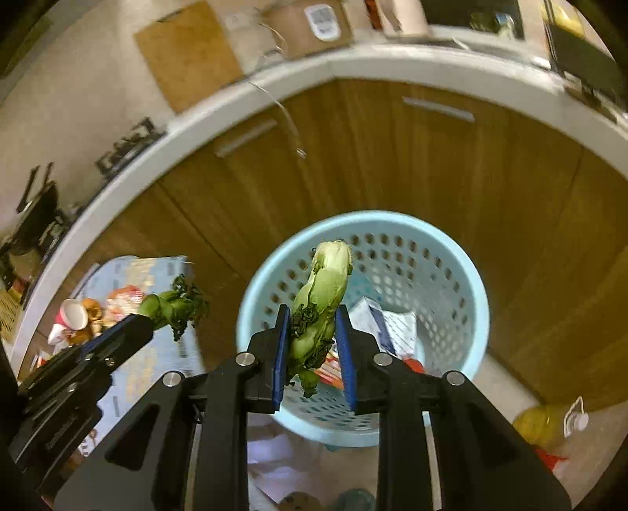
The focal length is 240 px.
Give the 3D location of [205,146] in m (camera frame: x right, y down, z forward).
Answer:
(-0.210, -0.214, 0.406)

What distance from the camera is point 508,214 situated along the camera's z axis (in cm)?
31.5

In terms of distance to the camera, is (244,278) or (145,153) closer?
(145,153)

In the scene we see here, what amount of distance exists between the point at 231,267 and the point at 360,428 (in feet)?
1.711

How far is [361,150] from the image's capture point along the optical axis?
59.4cm

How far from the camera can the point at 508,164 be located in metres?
0.262

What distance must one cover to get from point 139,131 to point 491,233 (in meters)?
0.931

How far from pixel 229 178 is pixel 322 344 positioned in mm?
458

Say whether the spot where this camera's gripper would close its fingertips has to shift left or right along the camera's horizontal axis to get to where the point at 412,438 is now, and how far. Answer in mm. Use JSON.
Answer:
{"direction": "right", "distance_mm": 24}

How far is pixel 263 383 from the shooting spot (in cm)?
6.9

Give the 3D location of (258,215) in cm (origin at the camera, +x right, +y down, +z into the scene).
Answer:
(-13.2, -9.8, 57.5)

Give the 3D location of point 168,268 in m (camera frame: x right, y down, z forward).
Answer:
(-0.196, 0.016, 0.286)

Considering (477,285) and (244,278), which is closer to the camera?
(477,285)

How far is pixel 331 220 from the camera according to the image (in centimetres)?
32.3

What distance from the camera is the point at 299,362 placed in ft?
0.346

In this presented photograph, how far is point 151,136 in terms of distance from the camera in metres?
0.505

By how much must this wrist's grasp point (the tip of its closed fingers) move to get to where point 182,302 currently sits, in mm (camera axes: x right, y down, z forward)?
(-89, -6, 15)

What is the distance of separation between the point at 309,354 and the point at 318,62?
0.552 m

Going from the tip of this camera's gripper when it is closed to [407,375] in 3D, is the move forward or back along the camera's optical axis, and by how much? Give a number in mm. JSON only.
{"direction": "back", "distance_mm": 59}

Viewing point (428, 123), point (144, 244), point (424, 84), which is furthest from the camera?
point (144, 244)

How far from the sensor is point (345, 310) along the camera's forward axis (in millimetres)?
114

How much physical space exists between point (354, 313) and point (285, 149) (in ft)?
1.247

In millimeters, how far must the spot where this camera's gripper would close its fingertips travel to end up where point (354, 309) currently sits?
301

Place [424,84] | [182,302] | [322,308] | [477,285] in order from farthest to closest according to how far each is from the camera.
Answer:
[424,84]
[477,285]
[182,302]
[322,308]

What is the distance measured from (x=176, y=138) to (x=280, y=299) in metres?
0.343

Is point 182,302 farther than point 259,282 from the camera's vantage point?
No

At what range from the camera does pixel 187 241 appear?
1.634 feet
